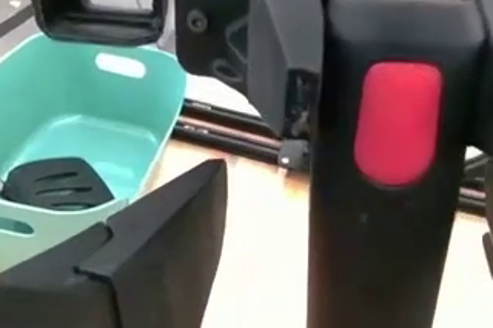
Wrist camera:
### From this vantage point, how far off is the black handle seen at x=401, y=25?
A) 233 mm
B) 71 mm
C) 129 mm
B) 71 mm

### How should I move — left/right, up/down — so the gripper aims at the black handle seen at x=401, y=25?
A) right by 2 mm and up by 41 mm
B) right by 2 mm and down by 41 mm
A) right by 2 mm and up by 41 mm

